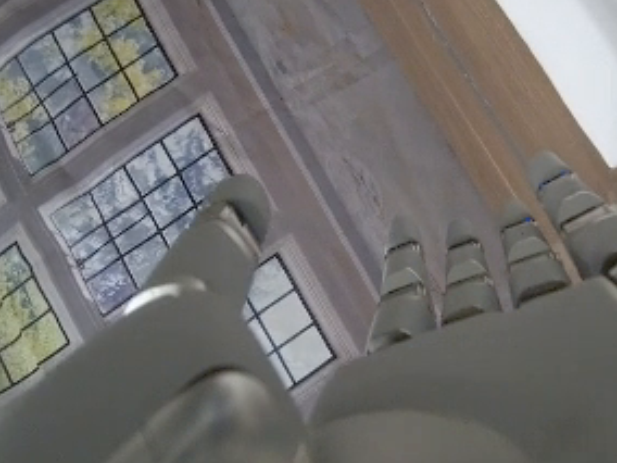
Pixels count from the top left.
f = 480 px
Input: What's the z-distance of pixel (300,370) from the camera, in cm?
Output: Depth: 74.2 cm.
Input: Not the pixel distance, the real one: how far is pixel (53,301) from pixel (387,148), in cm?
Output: About 55.2 cm.
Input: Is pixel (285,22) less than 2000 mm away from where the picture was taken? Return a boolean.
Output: True
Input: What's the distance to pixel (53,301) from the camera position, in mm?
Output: 826 mm from the camera.
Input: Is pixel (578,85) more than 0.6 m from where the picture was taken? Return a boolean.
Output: False
